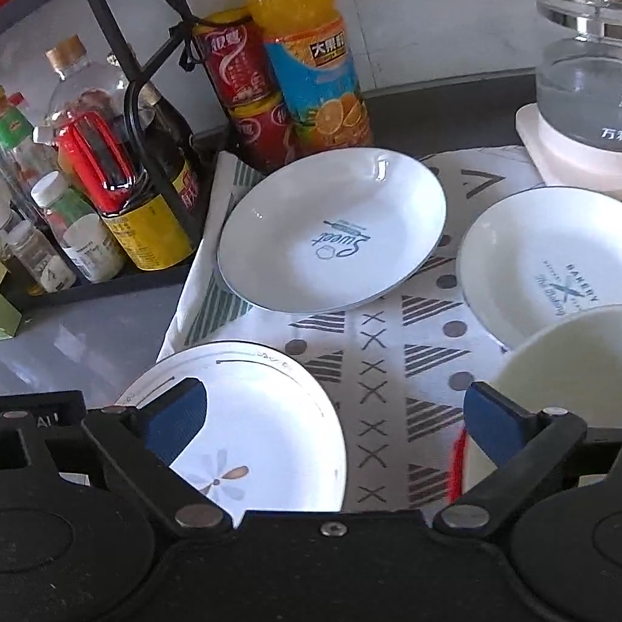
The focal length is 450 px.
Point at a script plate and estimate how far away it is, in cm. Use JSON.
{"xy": [333, 246], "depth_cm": 40.9}
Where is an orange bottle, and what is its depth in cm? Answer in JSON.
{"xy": [302, 52], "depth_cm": 37.8}
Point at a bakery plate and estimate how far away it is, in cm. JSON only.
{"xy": [563, 264], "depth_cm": 33.0}
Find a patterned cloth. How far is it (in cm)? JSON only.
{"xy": [381, 362], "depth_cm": 32.0}
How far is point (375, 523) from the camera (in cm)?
5.6
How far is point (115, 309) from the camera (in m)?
0.444
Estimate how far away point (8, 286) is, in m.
0.509
